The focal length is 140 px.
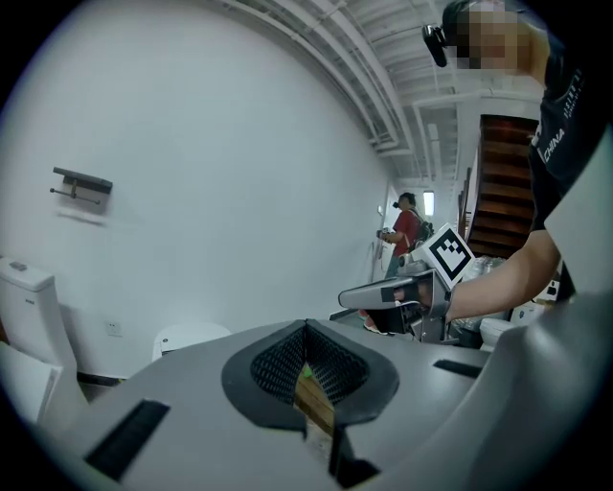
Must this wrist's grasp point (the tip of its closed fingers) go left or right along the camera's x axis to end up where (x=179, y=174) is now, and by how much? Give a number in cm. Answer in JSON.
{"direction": "left", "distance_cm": 58.8}

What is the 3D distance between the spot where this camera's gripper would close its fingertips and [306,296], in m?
1.133

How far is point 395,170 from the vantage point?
2195 millimetres

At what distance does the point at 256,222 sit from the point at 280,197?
8.99 inches

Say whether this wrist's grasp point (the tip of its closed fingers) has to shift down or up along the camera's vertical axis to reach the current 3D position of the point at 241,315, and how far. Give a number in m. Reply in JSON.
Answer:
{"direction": "down", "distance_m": 0.376}

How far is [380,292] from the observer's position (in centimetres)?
17.2

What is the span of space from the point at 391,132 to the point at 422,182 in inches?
54.29

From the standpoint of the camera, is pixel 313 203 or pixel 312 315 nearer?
pixel 313 203

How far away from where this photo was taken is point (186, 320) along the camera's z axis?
587 millimetres

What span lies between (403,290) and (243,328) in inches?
38.57

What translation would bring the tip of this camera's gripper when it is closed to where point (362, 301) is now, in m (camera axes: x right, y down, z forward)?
(0.067, 0.020, 0.073)

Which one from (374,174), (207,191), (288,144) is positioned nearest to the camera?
(207,191)

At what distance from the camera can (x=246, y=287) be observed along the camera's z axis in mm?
815

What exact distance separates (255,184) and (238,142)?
25.3cm

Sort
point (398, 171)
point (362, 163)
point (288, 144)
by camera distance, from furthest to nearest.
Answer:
point (398, 171), point (362, 163), point (288, 144)

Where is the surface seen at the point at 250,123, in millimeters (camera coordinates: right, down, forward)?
(-324, -715, 647)

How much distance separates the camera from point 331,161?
114.3 centimetres

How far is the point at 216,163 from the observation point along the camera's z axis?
1.945ft

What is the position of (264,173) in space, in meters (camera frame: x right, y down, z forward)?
(-0.248, -0.439, 0.777)

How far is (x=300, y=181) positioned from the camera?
95.9 cm

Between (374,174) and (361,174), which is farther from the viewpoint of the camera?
(374,174)

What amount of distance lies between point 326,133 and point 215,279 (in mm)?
1369

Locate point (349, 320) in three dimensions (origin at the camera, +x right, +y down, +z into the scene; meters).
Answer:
(0.525, 0.914, 1.656)

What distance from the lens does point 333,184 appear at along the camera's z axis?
1205 millimetres

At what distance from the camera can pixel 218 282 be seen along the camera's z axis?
27.55 inches

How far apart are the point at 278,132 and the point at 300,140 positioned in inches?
7.25

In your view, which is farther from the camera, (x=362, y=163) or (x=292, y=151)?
(x=362, y=163)
